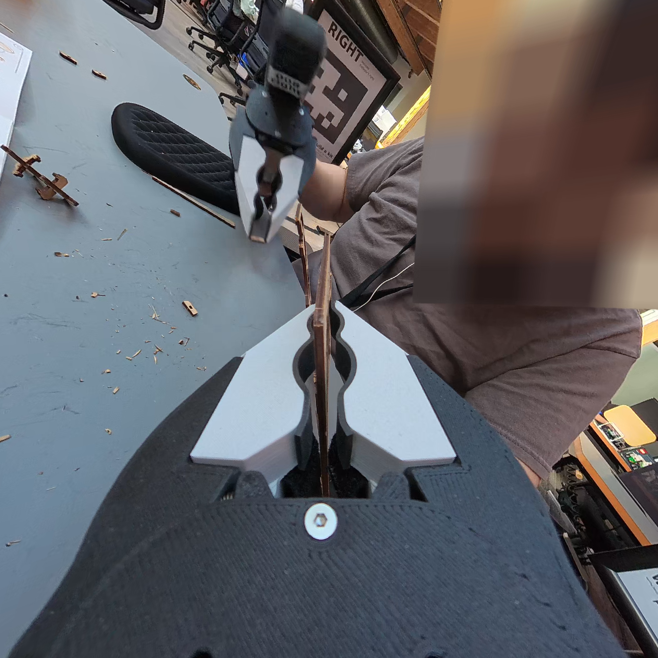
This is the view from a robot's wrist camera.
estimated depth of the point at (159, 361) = 0.194 m
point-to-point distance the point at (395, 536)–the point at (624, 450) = 3.776 m
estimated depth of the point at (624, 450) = 2.500 m
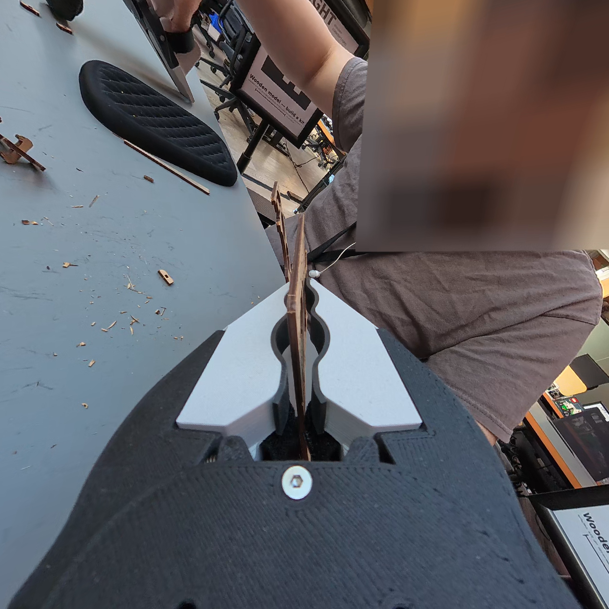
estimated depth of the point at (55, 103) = 0.237 m
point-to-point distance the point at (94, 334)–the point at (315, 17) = 0.553 m
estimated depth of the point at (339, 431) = 0.070 m
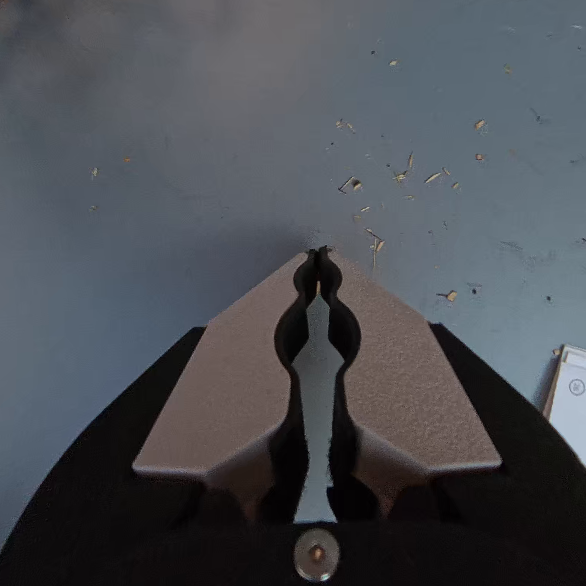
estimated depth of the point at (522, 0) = 0.147 m
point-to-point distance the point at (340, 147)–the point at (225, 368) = 0.115 m
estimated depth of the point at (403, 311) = 0.099 m
